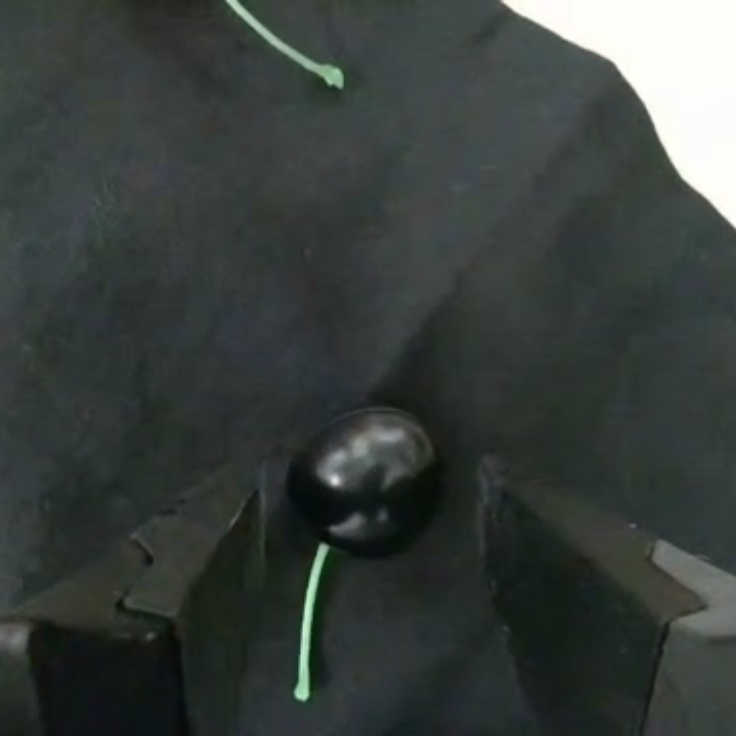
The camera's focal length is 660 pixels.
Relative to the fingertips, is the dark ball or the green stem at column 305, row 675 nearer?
the dark ball
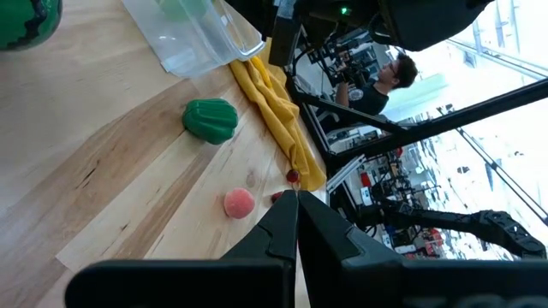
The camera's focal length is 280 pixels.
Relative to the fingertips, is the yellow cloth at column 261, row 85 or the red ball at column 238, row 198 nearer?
the red ball
